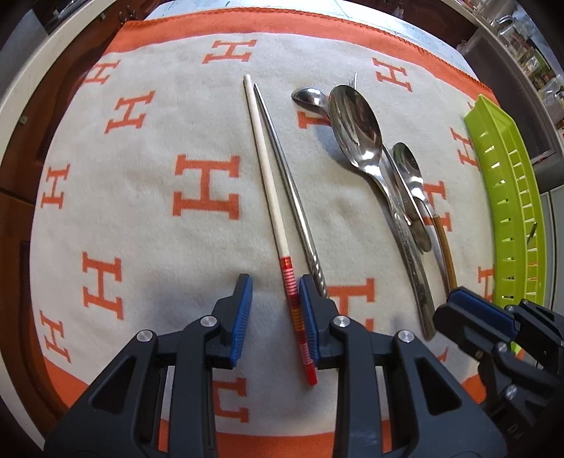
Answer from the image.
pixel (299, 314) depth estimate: 0.12 m
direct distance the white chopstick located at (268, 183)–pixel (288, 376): 0.12 m
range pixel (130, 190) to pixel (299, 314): 0.14 m
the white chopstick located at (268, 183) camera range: 0.13 m
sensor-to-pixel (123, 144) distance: 0.13 m
